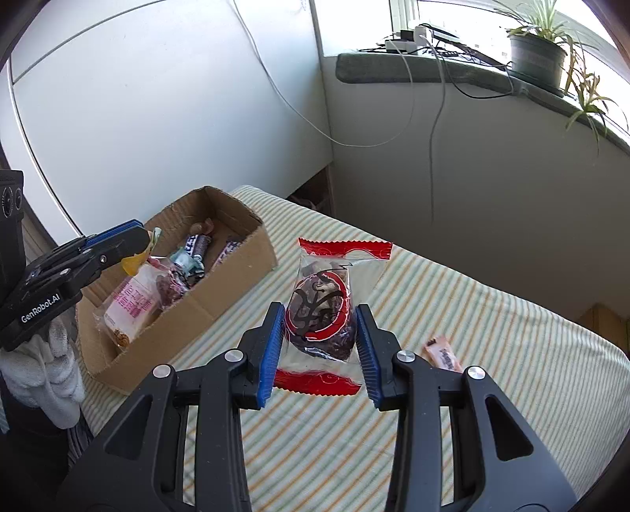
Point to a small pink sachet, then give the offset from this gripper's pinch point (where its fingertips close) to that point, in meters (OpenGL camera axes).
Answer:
[442,354], offset (0.108, -0.054, -0.045)

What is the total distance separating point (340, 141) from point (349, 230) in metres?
0.416

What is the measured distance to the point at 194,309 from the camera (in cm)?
20.2

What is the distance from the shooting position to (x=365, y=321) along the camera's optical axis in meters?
0.099

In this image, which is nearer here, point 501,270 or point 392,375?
point 392,375

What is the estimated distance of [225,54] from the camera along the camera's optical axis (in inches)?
11.83

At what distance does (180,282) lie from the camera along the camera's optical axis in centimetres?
20.9

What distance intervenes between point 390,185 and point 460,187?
188 millimetres

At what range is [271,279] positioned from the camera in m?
0.265

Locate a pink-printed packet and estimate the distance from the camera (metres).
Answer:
[131,305], 0.204 metres

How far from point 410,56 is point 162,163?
19.76 inches

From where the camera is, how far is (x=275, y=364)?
0.089 meters

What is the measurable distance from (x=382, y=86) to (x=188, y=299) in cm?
53.3

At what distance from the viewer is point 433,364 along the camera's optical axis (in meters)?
0.175

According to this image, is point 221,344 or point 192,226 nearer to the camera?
point 221,344

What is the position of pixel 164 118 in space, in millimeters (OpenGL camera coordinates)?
(-234, 200, -280)

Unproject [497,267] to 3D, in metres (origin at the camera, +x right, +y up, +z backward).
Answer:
(0.474, -0.048, -0.504)

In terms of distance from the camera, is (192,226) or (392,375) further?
(192,226)

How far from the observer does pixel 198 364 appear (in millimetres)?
202
